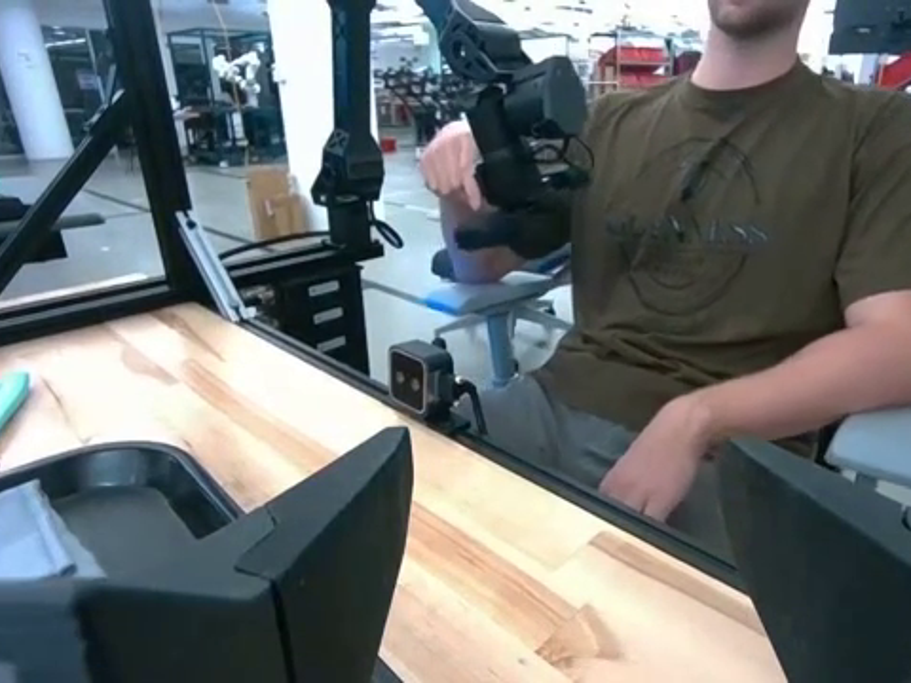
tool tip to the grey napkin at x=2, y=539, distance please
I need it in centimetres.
36.0 centimetres
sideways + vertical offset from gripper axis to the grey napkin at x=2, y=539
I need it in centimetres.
left: 27.9 centimetres, down: 15.0 centimetres
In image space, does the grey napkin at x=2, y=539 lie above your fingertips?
no
